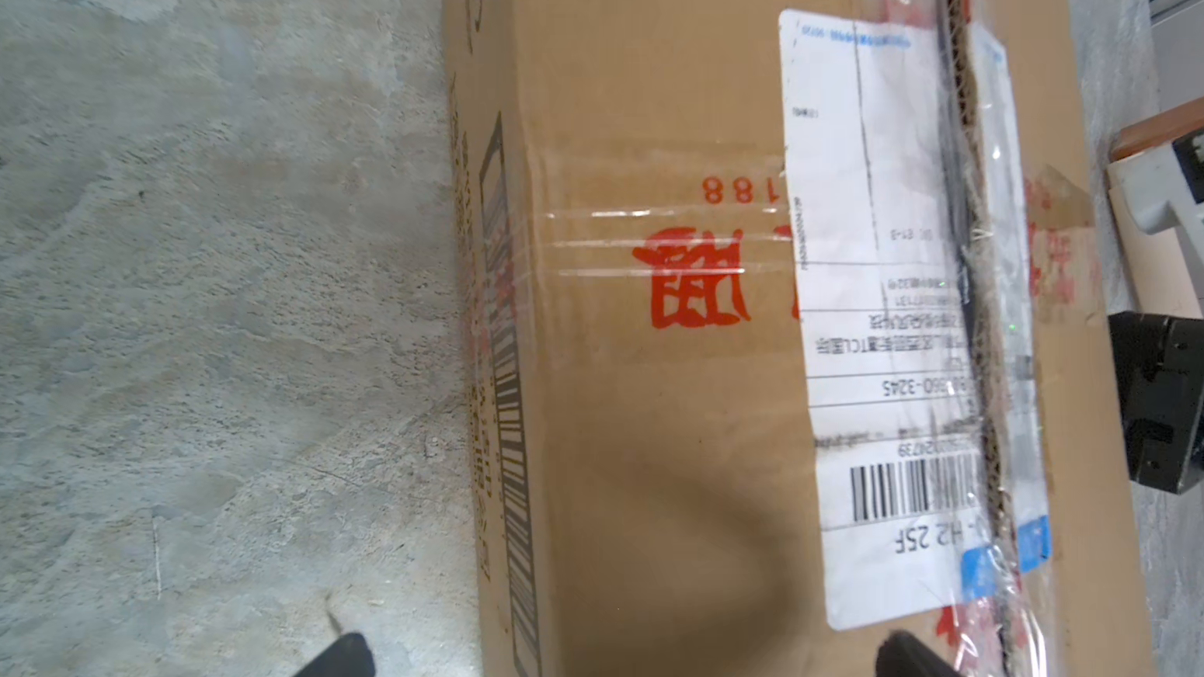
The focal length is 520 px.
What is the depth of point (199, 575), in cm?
16.9
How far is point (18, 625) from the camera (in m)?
0.150
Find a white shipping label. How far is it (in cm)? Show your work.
Location: (899, 477)
Edge pixels: (856, 21), (911, 613)
Size in pixels = sqrt((911 - 856)^2 + (613 - 21)^2) = 595 px
True size ≈ 12.8 cm
Distance from the camera = focal length * true size / size in pixels = 520 * 12.8 / 595 = 11.2 cm
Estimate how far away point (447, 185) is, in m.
0.214
